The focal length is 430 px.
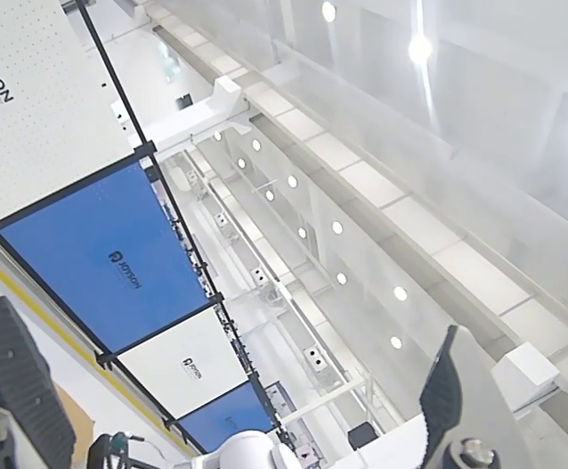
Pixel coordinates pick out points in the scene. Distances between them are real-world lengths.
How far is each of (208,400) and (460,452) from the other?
4684mm

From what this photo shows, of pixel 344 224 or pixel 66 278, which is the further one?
pixel 344 224

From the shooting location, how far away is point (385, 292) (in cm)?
688.4

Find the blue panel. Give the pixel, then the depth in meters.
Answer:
[100,254], 2.888 meters

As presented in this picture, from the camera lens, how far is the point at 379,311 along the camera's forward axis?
7391 mm

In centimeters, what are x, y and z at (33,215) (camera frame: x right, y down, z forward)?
(-155.4, -13.8, 252.1)

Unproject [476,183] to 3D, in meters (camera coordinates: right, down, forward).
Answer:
(2.356, -0.604, 5.665)

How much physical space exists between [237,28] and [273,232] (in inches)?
143.64

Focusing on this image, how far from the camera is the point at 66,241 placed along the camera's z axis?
2.712m

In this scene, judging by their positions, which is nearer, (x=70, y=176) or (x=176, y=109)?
(x=70, y=176)

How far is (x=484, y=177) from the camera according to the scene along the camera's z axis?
5539 mm

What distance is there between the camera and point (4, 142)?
219.4 cm

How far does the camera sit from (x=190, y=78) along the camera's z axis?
26.809 feet

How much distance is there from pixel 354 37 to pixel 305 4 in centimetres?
96.8

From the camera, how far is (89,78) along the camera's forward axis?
2.277m

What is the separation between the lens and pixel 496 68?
16.103 feet

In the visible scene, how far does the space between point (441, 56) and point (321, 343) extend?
4.418 m

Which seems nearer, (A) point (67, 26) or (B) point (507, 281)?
(A) point (67, 26)
